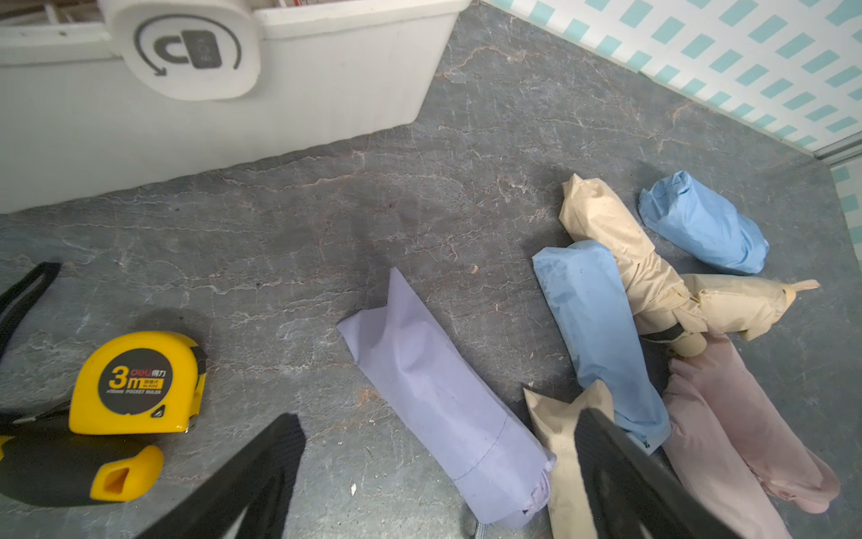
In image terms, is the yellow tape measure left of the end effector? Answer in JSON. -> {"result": true}
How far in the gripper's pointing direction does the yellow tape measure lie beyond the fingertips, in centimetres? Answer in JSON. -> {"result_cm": 6.1}
